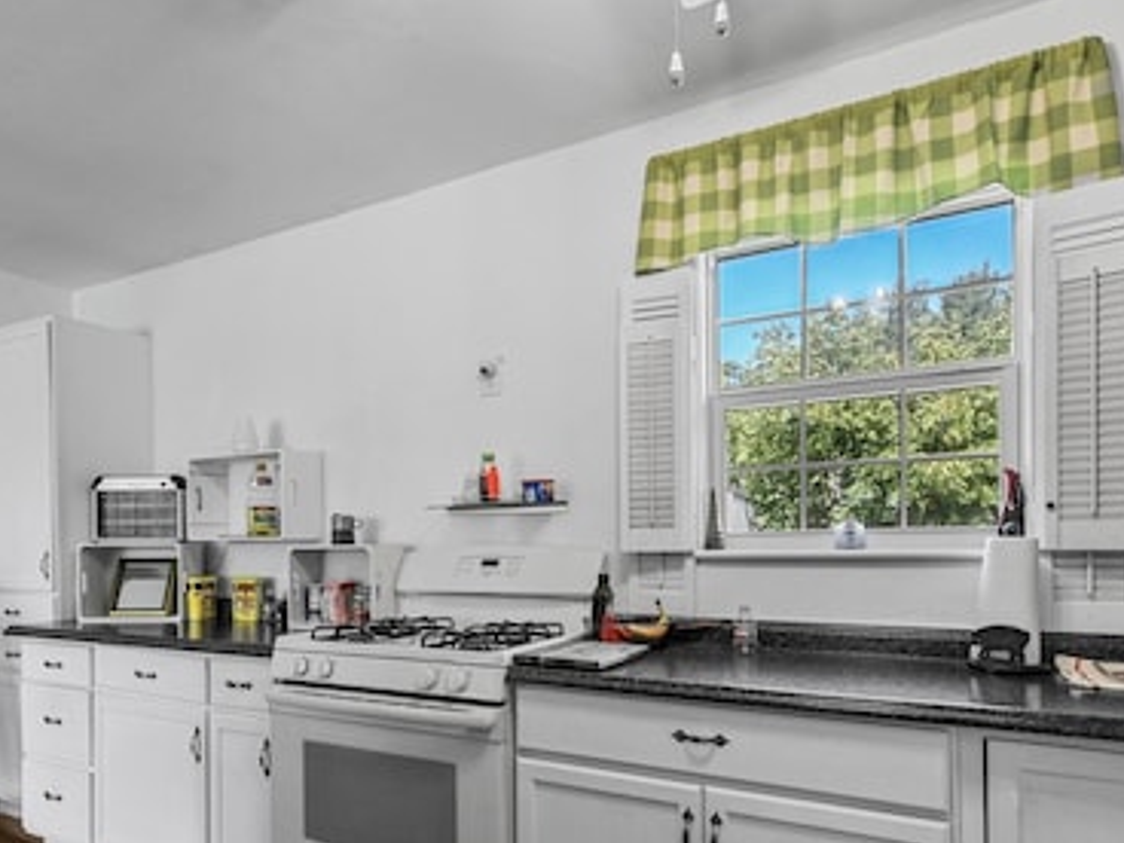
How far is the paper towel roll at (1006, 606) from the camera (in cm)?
202.9
